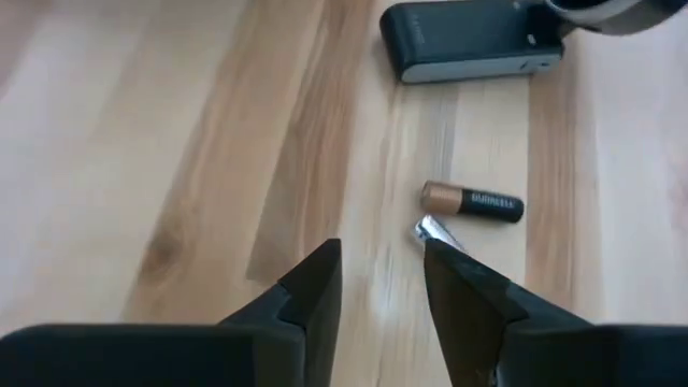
Q: In a NumPy image array indexed as img[row, col] with row 0 at the top, is the row index of the black block at pixel (473, 43) larger than that of the copper-and-black battery at pixel (473, 201)?
A: No
Q: In image coordinates where y increases downward, which object has the smaller y value: the copper-and-black battery at pixel (473, 201) or the black block at pixel (473, 43)?
A: The black block
